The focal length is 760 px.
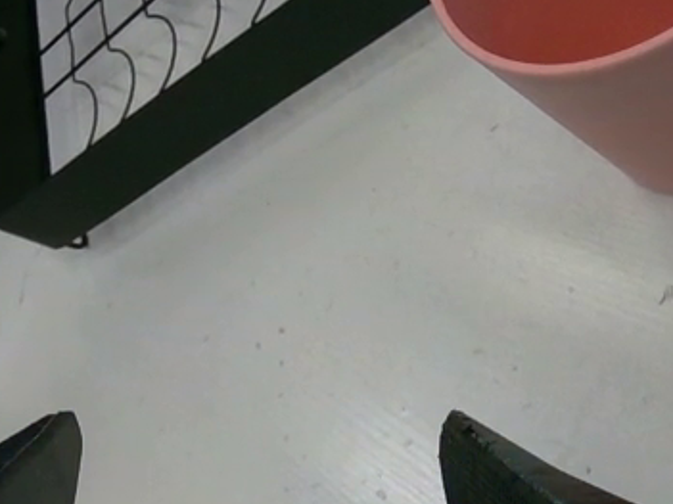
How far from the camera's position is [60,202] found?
1.338 ft

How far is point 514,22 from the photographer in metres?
0.233

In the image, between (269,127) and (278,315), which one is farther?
(269,127)

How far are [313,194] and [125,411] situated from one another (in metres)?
0.162

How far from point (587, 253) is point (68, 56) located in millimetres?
372

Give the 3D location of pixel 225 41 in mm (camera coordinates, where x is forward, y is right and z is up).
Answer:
(441, -65, 120)

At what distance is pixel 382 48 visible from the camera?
14.87 inches

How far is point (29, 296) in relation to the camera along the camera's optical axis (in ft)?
1.617

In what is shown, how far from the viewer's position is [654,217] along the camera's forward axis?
0.933 feet

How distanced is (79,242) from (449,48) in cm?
25.9

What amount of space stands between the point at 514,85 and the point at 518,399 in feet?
0.446

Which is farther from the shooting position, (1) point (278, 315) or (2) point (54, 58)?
(2) point (54, 58)

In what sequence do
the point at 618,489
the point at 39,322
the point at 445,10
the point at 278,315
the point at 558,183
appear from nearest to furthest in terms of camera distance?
the point at 445,10 < the point at 618,489 < the point at 558,183 < the point at 278,315 < the point at 39,322

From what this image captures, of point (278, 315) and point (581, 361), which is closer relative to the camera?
point (581, 361)

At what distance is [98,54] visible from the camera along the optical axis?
1.643ft

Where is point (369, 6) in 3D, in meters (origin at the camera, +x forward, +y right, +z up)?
(0.340, 0.013, 0.105)

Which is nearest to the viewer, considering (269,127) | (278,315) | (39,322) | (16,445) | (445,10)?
(16,445)

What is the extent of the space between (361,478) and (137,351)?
0.541 ft

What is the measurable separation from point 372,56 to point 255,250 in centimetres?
11.1

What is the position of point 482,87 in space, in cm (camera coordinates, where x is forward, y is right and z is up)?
(34.1, 6.2, 7.0)

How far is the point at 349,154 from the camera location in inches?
14.61

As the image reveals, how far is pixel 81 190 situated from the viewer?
404 millimetres

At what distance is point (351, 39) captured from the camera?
357 mm
